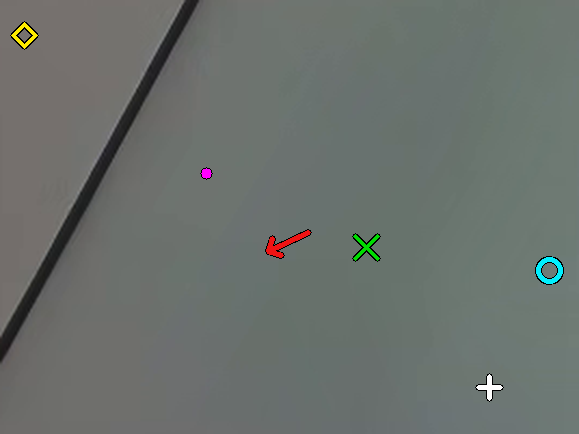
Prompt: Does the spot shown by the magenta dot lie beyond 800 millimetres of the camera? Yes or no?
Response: no

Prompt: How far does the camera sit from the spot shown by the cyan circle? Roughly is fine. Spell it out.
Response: four hundred sixty-eight millimetres

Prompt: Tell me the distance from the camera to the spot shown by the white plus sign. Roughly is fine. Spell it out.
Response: four hundred forty-one millimetres

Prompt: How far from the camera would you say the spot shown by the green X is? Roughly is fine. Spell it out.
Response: four hundred forty-one millimetres

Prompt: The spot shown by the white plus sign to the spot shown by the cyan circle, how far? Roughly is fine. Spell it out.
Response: fifty-four millimetres

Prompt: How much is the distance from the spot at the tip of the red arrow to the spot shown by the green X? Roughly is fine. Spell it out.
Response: thirty-five millimetres

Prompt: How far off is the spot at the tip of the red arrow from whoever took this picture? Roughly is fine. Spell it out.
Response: four hundred twenty-seven millimetres

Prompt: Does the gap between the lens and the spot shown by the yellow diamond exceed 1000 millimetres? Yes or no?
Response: no

